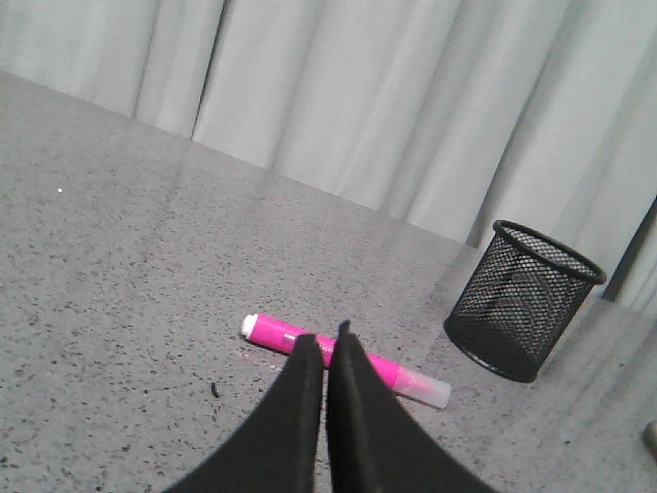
**Question:** You're trying to reach the pen seen at <265, 331>. Move left or right? Reply in plain English.
**Answer:** Horizontally, the pen seen at <265, 331> is offset from the gripper to the left.

**Question:** Measured only along the gripper's pointing direction, how far away from the fingertips is the pen seen at <265, 331>? Roughly is fine. Reply in plain English.
**Answer:** The fingertips would draw even with the pen seen at <265, 331> after a forward move of 154 millimeters.

